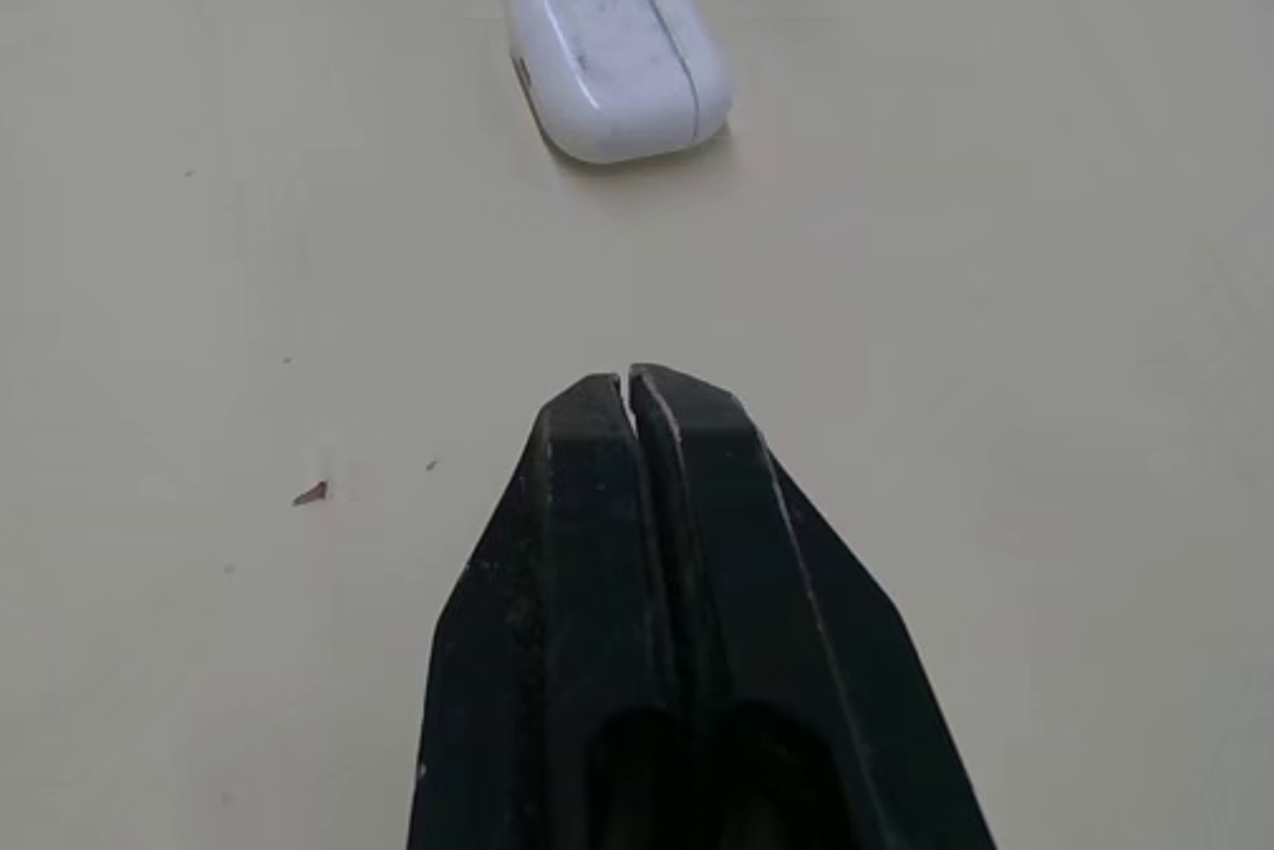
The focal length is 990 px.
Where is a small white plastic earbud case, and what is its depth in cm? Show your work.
Pixel: (621, 61)
Edge pixels: (517, 64), (706, 30)
Apparent span = sqrt((706 - 517)**2 + (64 - 30)**2) = 192 px
Physical span ~ 4.3 cm
Depth = focal length * physical span / apparent span = 990 * 4.3 / 192 = 22.2 cm
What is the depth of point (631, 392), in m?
0.089
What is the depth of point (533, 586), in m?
0.067
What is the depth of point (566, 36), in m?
0.212
